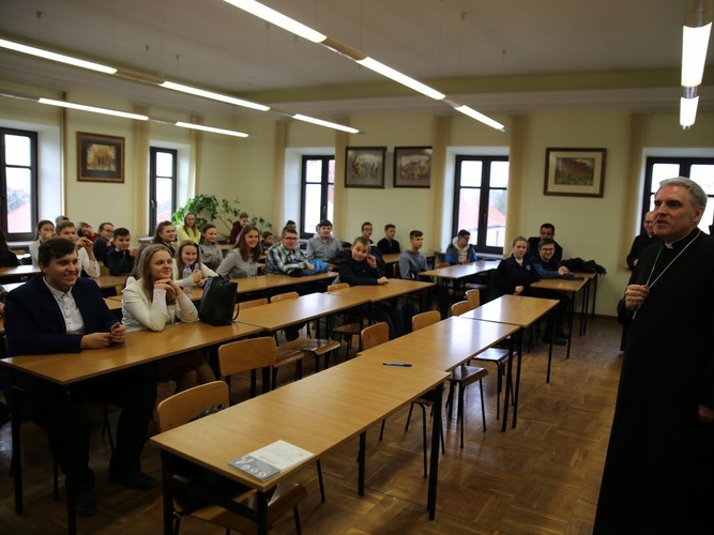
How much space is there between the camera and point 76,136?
30.3 ft

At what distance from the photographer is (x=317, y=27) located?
700 centimetres

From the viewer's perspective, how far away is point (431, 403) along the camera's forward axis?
131 inches

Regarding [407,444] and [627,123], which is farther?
[627,123]

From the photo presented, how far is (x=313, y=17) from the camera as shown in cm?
660

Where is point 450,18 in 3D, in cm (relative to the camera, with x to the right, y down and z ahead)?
(108, -288, 647)

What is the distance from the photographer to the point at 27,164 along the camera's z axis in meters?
9.17

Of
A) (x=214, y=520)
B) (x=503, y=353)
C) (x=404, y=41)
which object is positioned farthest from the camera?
(x=404, y=41)

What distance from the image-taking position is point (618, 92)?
826cm

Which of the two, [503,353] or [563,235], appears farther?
[563,235]

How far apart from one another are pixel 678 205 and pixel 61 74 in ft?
30.0

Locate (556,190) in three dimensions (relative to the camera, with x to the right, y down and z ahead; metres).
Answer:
(3.23, -1.24, 9.04)

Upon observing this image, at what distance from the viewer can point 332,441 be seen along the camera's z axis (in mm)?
2135

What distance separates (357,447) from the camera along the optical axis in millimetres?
3752

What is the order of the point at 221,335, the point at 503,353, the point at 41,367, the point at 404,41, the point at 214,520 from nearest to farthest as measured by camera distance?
the point at 214,520 < the point at 41,367 < the point at 221,335 < the point at 503,353 < the point at 404,41

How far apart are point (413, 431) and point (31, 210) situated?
7.98 metres

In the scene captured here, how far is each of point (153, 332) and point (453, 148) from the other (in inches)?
290

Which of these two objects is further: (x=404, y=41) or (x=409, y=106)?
(x=409, y=106)

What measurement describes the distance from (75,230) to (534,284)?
17.5 ft

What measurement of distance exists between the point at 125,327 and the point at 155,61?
22.9 feet

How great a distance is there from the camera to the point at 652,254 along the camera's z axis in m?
2.54

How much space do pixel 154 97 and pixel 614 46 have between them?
7622 mm

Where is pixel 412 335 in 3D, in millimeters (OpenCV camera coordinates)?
(385, 467, 3861)
